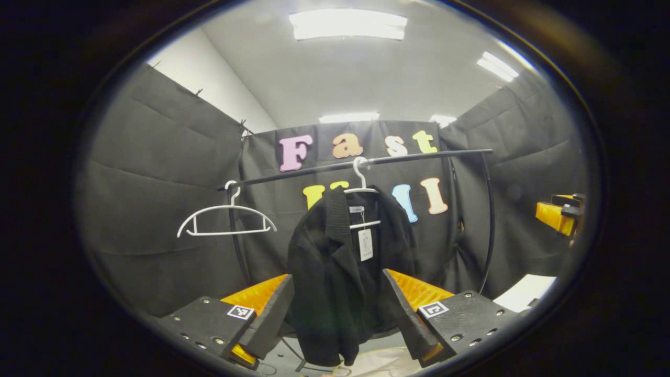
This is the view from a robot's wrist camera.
What depth does the camera see the point at (266, 153) at in feet? Leave out the unit. -> 4.4
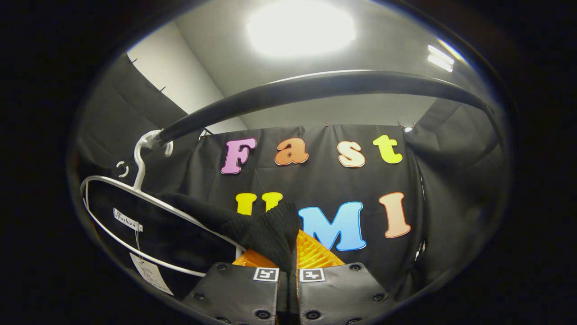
What depth does the camera see the point at (332, 234) at in feet? Leave out the unit. -> 2.0
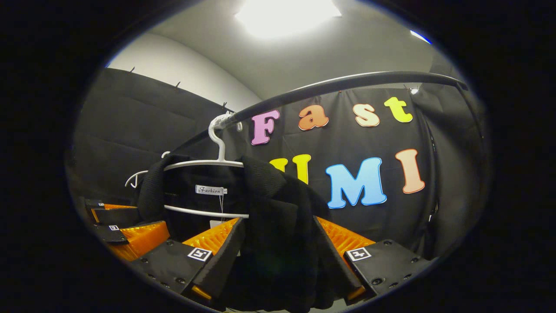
What depth does the camera see the point at (392, 114) at in feet? Leave out the unit. -> 2.2
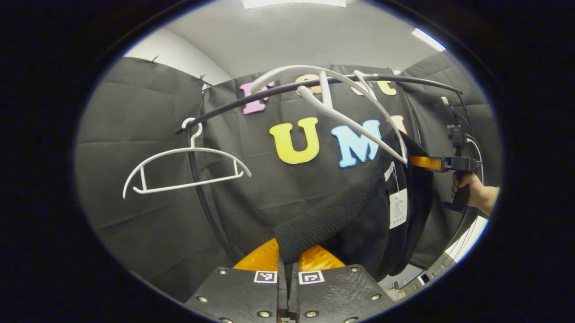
What depth does the camera see the point at (322, 237) at in feet? Leave out the unit. -> 0.3
